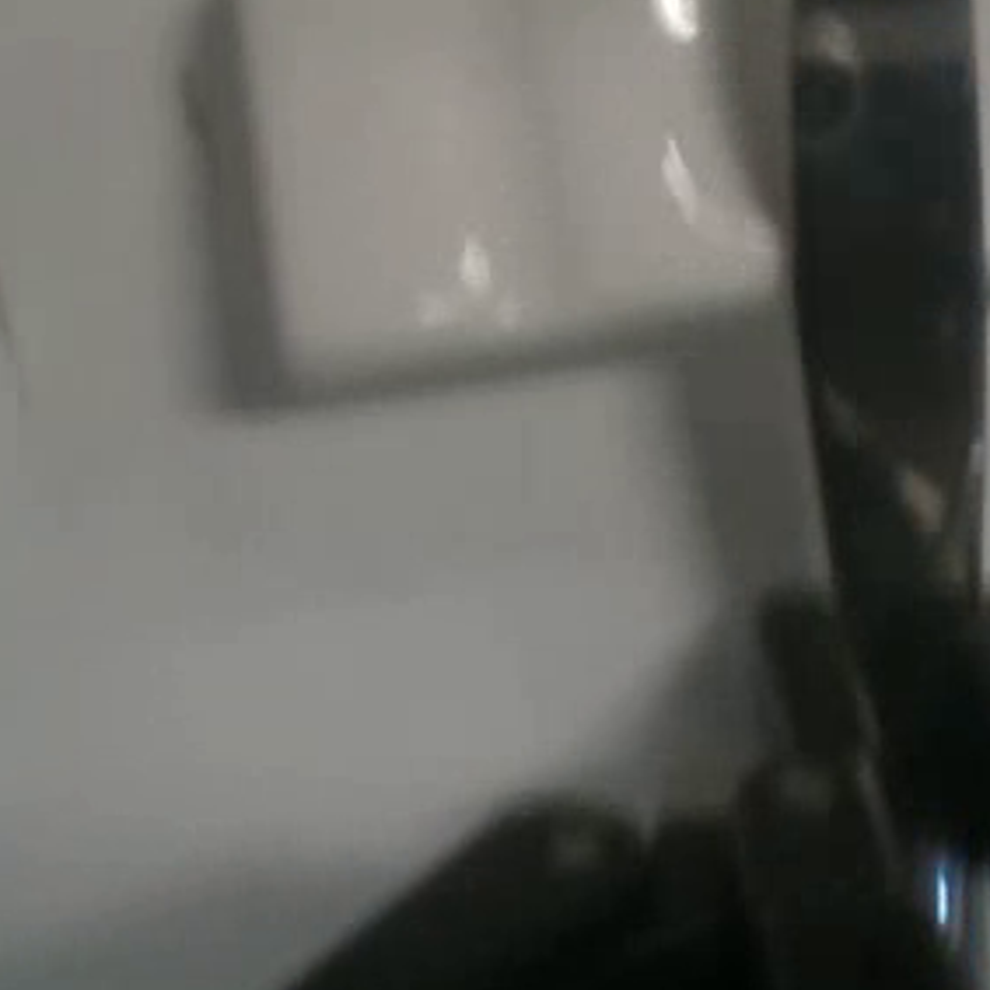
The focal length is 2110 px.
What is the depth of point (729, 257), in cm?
19.1
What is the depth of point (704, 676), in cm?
20.9
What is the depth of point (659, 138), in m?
0.191
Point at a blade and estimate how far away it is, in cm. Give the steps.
Pixel: (890, 295)
Endpoints: (791, 89), (973, 85)
Apparent size = sqrt((973 - 791)^2 + (89 - 85)^2) = 182 px
True size: about 1.5 cm
Distance = focal length * true size / apparent size = 2110 * 1.5 / 182 = 17.4 cm
